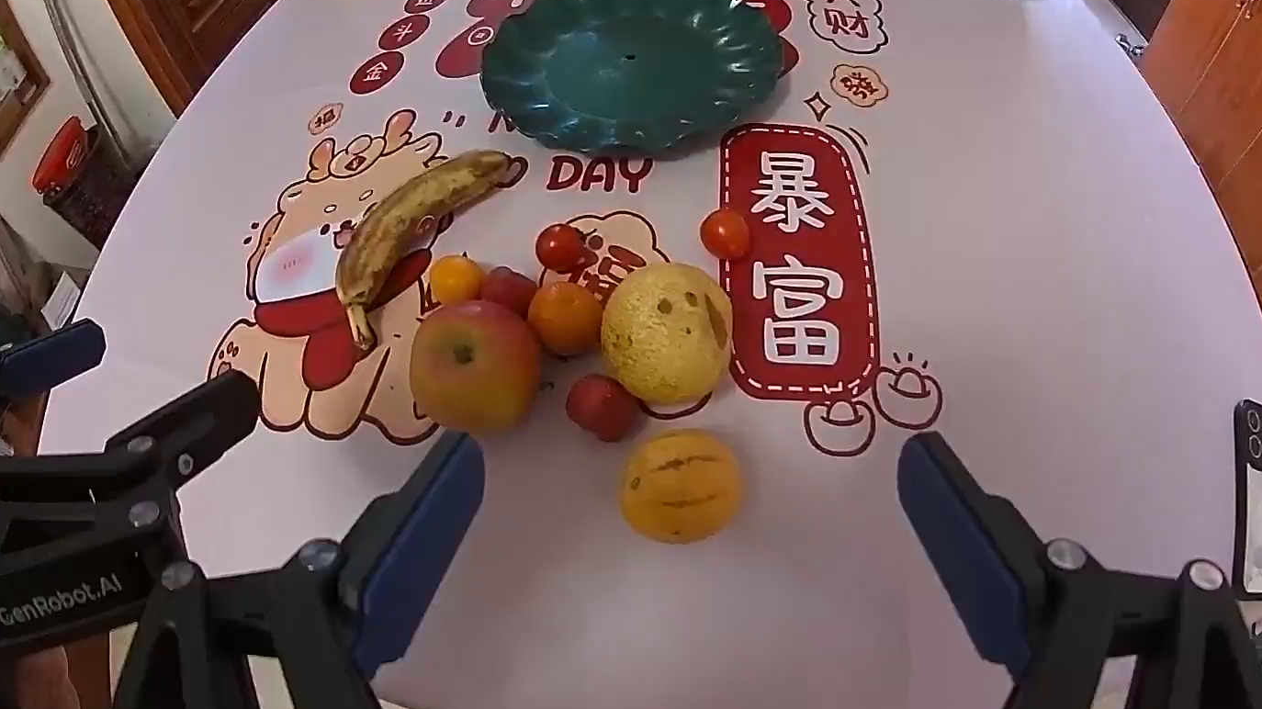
Stretching a string straight from the camera to each, which of the spotted banana or the small striped yellow melon @ x=681, y=485 needs less string?
Answer:
The small striped yellow melon
Is the spotted banana closest to the right or left edge of the photo?
Answer:
Left
Moving from the spotted banana to the pale yellow melon @ x=668, y=333, does the horizontal pixel coordinate increase?
Answer:
Yes
If this photo were flipped left-to-right, would the pale yellow melon @ x=668, y=333 appear to the right or left of the apple?
Answer:
Left
If one person said the apple is left of the small striped yellow melon @ x=681, y=485 and another said the small striped yellow melon @ x=681, y=485 is left of the apple, which claim would be right, the second claim or the first claim?
Answer:
The first claim
